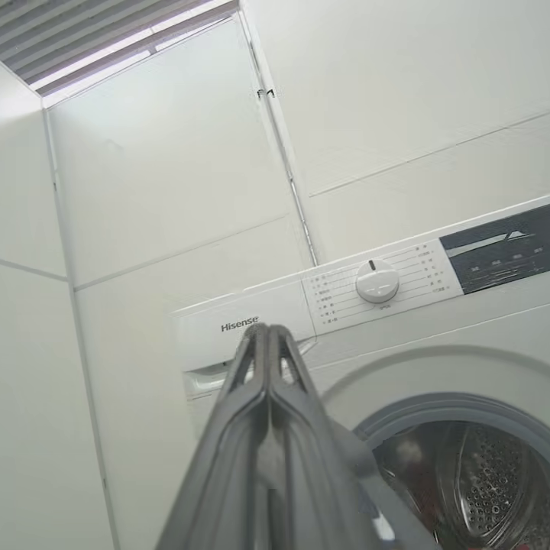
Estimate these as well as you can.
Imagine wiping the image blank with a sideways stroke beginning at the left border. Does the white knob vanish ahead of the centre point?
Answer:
No.
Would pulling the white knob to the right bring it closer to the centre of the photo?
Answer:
No.
